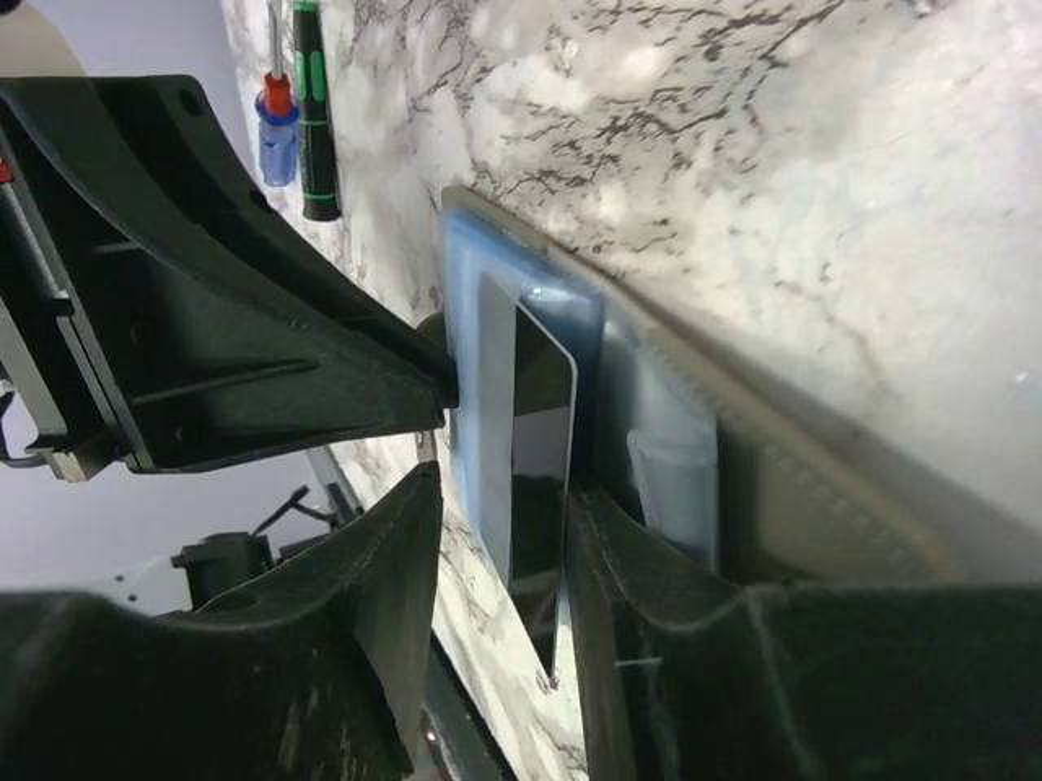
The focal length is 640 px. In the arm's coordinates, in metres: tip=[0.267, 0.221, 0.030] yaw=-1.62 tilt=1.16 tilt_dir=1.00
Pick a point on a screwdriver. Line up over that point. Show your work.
Screwdriver: at (277, 109)
Spot straight below the gripper: (529, 471)
Offset right in the image ≈ -0.292 m
Offset up in the image ≈ 0.089 m
Image right, in the arm's axes = (cos(yaw), sin(yaw)) = (cos(-1.62), sin(-1.62)) = (-0.049, -0.999)
Image up, in the arm's axes = (-sin(yaw), cos(yaw)) = (0.999, -0.049)
Move = offset right × image right + offset up × image up = -0.292 × (-0.049, -0.999) + 0.089 × (0.999, -0.049) = (0.103, 0.287) m
New position = tip + move = (0.267, 0.221) + (0.103, 0.287) = (0.370, 0.508) m
Length of the move = √(0.103² + 0.287²) = 0.305 m
Lined up already (within 0.02 m)? 0.305 ≥ 0.02, so no
